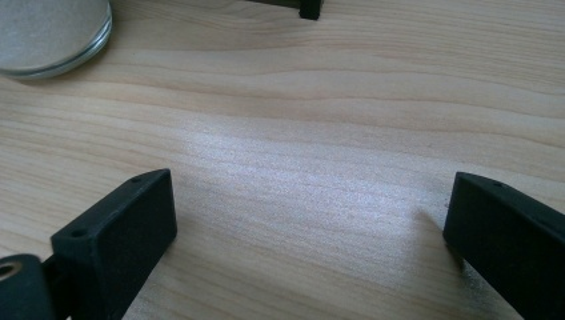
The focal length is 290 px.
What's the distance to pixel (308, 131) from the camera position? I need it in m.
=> 0.102 m
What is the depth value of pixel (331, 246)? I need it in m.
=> 0.084 m
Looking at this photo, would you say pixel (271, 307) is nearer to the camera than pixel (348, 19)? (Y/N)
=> Y
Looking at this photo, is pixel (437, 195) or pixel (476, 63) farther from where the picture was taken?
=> Pixel (476, 63)
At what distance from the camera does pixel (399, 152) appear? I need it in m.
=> 0.096 m
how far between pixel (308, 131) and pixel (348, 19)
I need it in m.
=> 0.061 m
